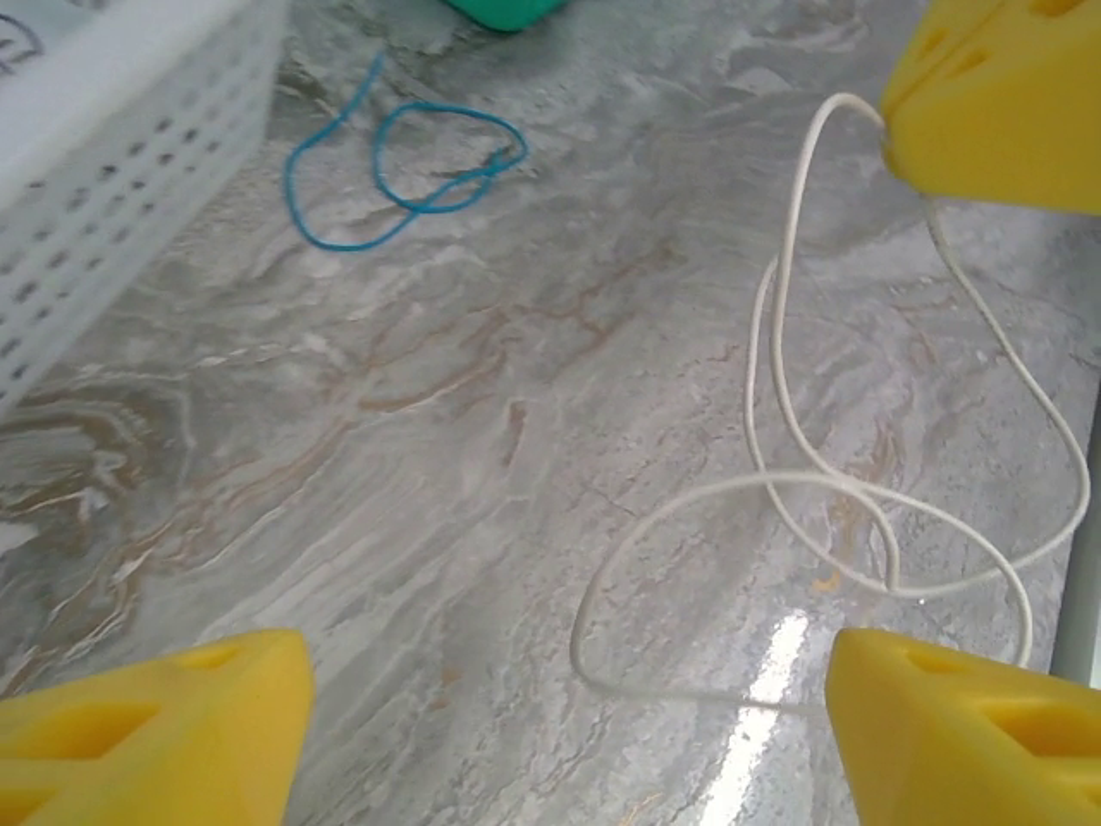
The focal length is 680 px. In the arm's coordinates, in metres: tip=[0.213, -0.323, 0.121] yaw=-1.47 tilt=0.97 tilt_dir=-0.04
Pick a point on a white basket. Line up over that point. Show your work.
White basket: at (81, 205)
Where the gripper would land: (490, 725)
Gap right in the image ~ -0.111 m
Gap up in the image ~ 0.106 m
Image right, in the arm's axes = (cos(yaw), sin(yaw)) = (cos(-1.47), sin(-1.47)) = (0.101, -0.995)
Image up, in the arm's axes = (-sin(yaw), cos(yaw)) = (0.995, 0.101)
Move = gap right * image right + gap up * image up = -0.111 * (0.101, -0.995) + 0.106 * (0.995, 0.101) = (0.094, 0.121) m
Target = tip + move = (0.213, -0.323) + (0.094, 0.121) = (0.307, -0.202) m
Distance to move = sqrt(0.094**2 + 0.121**2) = 0.153 m
Lined up before moving (within 0.02 m)? 0.153 >= 0.02, so no
